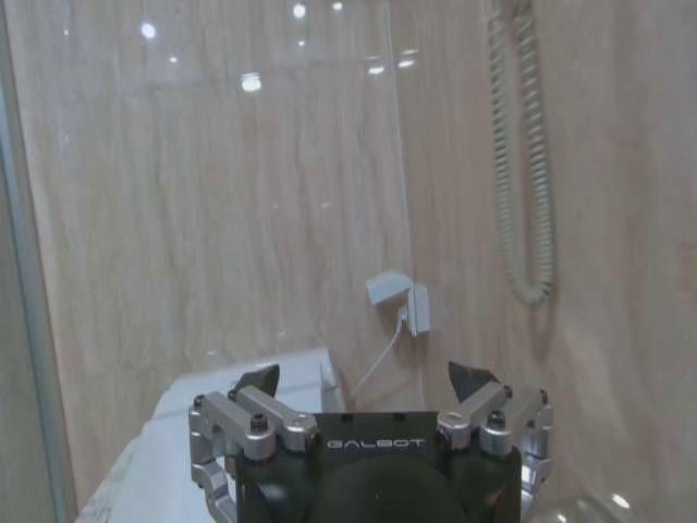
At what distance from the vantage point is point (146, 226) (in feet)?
3.325

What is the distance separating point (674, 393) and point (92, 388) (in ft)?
4.073

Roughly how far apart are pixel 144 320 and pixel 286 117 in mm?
608

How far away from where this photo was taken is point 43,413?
3.218 feet

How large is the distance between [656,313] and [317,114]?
3.018 feet

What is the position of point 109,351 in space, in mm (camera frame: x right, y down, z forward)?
(-694, 179, 1000)

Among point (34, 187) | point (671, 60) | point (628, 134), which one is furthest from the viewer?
point (34, 187)

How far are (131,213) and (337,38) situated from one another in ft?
2.347

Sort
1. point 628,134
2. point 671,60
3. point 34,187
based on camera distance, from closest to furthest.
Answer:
point 671,60
point 628,134
point 34,187

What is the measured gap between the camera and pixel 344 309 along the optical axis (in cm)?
104.8

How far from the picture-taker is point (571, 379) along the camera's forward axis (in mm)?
398

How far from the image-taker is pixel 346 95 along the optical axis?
1.056 metres

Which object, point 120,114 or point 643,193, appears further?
point 120,114

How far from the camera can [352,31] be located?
3.460 ft

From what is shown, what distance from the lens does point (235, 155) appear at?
103.5cm

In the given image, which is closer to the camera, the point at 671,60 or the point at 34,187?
the point at 671,60

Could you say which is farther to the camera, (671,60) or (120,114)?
(120,114)

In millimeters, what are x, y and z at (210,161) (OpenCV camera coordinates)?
(-413, -234, 1029)

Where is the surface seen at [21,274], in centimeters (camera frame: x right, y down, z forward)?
(-90.1, 1.2, 95.1)

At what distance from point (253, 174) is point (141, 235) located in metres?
0.348

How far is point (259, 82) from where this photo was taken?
3.407 ft

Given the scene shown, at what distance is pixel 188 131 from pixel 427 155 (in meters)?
0.688

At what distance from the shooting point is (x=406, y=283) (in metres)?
0.958
